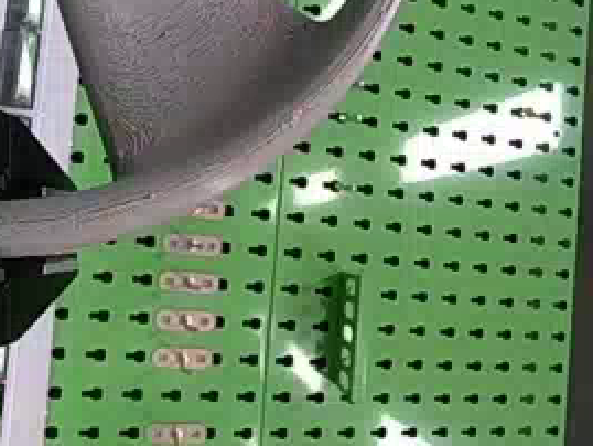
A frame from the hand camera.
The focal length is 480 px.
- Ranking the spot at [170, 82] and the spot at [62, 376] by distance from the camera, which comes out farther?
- the spot at [62, 376]
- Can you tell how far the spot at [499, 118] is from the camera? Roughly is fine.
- roughly 76 cm
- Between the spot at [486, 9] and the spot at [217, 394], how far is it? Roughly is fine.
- roughly 70 cm
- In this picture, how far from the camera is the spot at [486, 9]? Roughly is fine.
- roughly 76 cm
